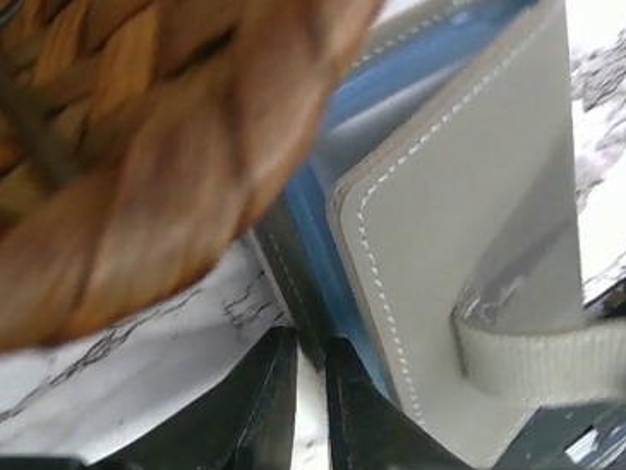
**Question:** What distance is pixel 268,180 from the camera at?
**Answer:** About 0.038 m.

**Question:** How much farther from the camera is pixel 330,148 than pixel 98,191?
**Answer:** About 0.083 m.

**Question:** Pixel 247,165 — depth?
**Answer:** About 0.037 m.

**Question:** How far does pixel 179,251 lie from the point of view of this shot?
**Answer:** About 0.037 m.

**Question:** Estimate how far from the lens pixel 343,50 is.
**Answer:** About 0.037 m.

**Question:** is pixel 83,395 closer than 0.08 m to the camera
Write 1 for yes and 0 for no.
**Answer:** 0

